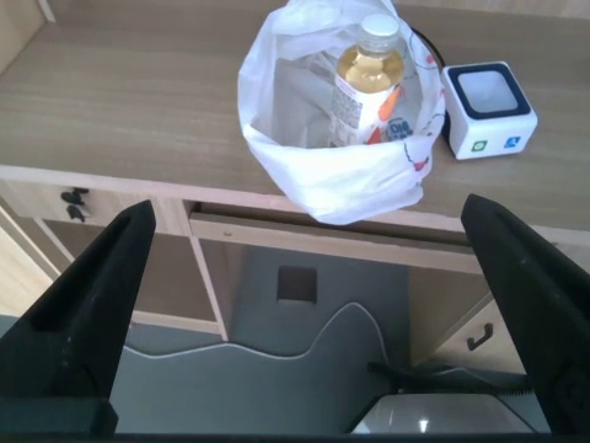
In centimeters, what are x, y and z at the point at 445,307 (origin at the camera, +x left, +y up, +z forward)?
(-31.0, -17.8, 87.4)

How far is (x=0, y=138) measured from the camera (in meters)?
0.511

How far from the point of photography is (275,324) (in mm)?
1097

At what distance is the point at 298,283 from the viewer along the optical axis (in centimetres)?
116.5

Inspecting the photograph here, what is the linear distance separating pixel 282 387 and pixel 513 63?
0.824 metres

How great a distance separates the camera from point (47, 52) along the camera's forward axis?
0.622 metres

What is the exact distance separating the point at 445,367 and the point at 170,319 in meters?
0.677

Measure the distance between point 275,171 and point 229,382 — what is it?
29.76 inches

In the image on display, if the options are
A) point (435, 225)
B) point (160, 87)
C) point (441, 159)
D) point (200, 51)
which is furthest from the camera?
point (200, 51)

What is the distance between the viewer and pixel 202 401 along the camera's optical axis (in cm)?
97.9

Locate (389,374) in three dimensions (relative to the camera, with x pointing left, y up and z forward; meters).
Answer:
(-0.230, -0.379, 1.029)

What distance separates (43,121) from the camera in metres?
0.533

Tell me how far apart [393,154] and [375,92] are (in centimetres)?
6.4

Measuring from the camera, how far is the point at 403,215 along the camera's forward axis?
0.485 m

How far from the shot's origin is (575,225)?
489 millimetres

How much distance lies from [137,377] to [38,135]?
2.296 feet

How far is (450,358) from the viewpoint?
3.088 ft

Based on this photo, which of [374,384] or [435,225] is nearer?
[435,225]

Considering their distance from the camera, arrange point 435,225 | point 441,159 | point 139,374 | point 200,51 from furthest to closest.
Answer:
1. point 139,374
2. point 200,51
3. point 441,159
4. point 435,225

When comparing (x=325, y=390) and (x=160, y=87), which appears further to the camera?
(x=325, y=390)

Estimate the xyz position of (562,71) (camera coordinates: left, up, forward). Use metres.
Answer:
(-0.404, 0.227, 0.658)

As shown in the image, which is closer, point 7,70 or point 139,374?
point 7,70
